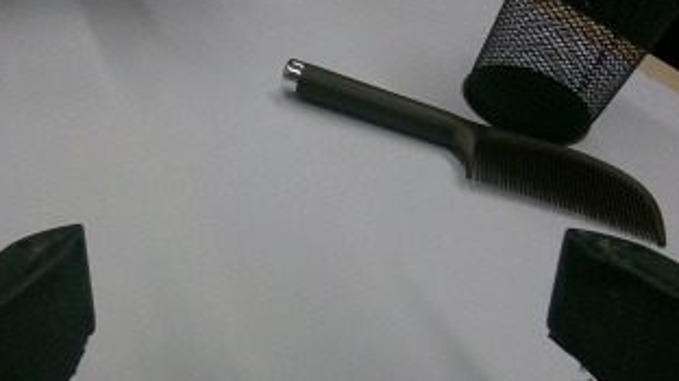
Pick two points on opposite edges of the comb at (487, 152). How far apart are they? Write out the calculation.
Actual size ≈ 20.8 cm
Endpoints: (294, 84), (659, 213)
Apparent size = √((659 − 294)² + (213 − 84)²) = 387 px
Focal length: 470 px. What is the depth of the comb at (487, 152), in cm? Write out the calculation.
Depth = focal length × actual size ÷ apparent size = 470 × 20.8 ÷ 387 = 25.3 cm
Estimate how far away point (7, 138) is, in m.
0.231
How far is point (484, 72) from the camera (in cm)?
29.1
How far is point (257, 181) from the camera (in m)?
0.233
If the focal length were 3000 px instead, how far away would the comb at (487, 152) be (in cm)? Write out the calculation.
Depth = focal length × actual size ÷ apparent size = 3000 × 20.8 ÷ 387 = 161.2 cm
